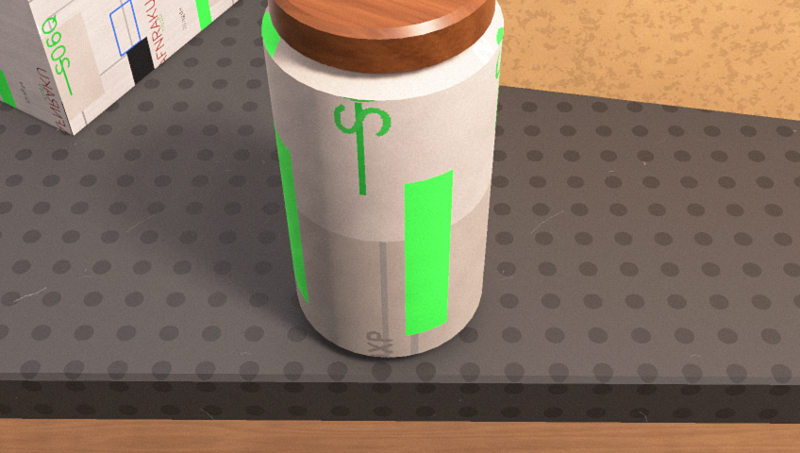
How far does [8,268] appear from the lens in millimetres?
394

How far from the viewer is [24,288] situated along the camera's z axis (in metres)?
0.39

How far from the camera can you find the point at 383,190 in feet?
0.97

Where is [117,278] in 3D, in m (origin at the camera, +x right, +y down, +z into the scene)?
(-0.109, 0.020, 0.390)

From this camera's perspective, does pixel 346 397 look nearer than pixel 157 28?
Yes

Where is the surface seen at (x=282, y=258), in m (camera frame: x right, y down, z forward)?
(-0.046, 0.012, 0.397)

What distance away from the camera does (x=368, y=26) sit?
0.26 m

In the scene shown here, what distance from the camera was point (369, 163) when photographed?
0.941 ft

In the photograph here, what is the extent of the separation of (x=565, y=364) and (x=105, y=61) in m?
0.24

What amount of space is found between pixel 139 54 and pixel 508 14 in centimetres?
16.8

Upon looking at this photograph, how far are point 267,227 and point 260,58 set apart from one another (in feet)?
0.36

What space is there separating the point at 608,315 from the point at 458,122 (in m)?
0.13

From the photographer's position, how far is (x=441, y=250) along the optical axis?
1.056 ft

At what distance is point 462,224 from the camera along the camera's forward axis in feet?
1.05

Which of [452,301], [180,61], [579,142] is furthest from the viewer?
[180,61]

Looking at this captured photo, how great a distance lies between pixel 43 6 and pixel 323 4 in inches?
7.23

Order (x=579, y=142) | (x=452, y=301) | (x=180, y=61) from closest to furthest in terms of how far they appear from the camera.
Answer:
1. (x=452, y=301)
2. (x=579, y=142)
3. (x=180, y=61)

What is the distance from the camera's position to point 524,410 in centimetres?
37.2

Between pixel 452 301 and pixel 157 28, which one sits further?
pixel 157 28

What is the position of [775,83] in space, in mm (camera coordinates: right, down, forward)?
(162, -62, 436)

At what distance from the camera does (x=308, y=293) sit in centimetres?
35.3

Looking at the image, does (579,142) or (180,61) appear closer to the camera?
(579,142)

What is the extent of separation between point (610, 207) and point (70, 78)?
23.3cm
